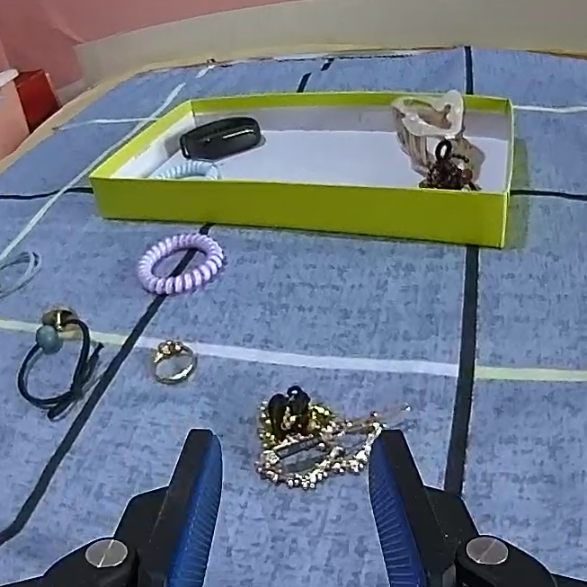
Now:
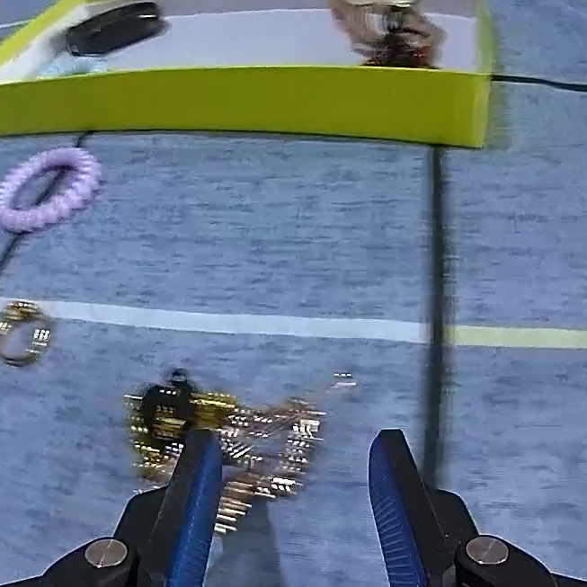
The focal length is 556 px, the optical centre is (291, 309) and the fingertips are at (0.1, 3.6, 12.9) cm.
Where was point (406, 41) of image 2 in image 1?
[453, 165]
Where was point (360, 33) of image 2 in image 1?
[419, 157]
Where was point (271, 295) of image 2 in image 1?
[353, 344]
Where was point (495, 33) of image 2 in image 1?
[523, 153]
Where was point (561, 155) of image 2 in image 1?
[561, 252]
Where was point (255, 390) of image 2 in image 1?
[343, 403]
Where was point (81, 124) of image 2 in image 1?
[202, 217]
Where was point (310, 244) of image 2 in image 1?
[380, 312]
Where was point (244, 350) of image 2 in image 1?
[335, 378]
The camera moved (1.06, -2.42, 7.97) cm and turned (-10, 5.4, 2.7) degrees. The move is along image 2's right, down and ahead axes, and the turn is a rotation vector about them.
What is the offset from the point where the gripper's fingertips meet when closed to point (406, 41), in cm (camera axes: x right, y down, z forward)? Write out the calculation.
In image 1: (453, 165)
Lens distortion: too large to triangulate
Depth ≈ 22.9 cm
Right of the camera ≈ 5.3 cm
Down from the camera ≈ -12.3 cm
From the fingertips = (right, down, depth) - fingertips = (5.3, -12.3, 22.9) - (0.1, 3.6, 12.9) = (5.2, -15.9, 10.0) cm
Between the fingers? no
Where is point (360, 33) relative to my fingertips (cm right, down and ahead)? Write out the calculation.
In image 1: (419, 157)
Lens distortion: too large to triangulate
Depth ≈ 25.3 cm
Right of the camera ≈ 3.5 cm
Down from the camera ≈ -13.9 cm
From the fingertips = (right, down, depth) - fingertips = (3.5, -13.9, 25.3) - (0.1, 3.6, 12.9) = (3.4, -17.5, 12.4) cm
Between the fingers? no
